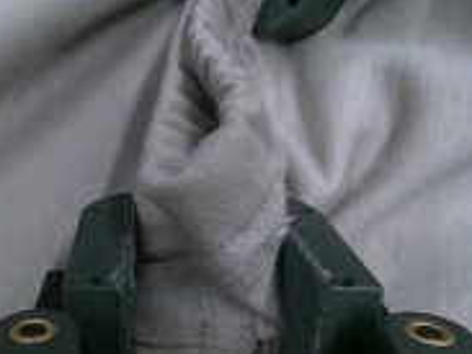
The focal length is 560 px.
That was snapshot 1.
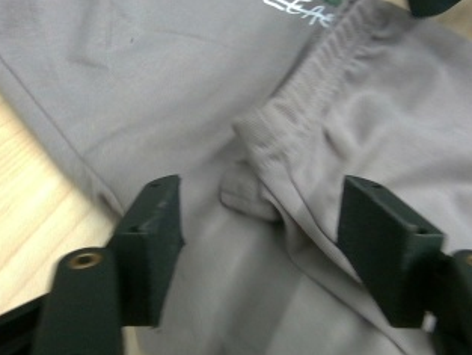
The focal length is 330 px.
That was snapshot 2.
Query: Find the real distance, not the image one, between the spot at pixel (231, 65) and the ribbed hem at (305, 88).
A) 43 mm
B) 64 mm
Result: A)
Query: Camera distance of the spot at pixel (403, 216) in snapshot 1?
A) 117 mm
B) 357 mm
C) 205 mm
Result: A)
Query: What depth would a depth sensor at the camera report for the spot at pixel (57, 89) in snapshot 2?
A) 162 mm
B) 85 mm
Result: A)
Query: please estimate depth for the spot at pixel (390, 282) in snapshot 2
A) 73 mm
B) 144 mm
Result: A)
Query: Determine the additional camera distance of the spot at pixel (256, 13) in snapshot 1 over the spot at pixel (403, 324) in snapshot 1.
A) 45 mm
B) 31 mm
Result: A)
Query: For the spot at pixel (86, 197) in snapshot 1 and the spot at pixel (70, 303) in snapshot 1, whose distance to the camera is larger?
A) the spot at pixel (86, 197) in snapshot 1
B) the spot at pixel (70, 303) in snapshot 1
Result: A)
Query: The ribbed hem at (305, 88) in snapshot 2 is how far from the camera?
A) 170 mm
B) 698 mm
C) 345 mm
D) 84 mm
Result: A)
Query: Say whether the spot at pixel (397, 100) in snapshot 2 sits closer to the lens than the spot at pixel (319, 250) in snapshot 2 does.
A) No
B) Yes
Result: A)
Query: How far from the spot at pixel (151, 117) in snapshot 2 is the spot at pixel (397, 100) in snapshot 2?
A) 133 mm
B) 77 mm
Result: A)
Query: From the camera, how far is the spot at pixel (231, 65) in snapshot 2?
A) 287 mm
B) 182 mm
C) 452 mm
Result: B)
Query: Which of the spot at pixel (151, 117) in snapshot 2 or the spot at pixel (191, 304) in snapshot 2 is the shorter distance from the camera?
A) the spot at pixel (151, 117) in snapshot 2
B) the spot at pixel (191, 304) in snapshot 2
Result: B)
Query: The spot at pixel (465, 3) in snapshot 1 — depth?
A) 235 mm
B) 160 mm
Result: B)
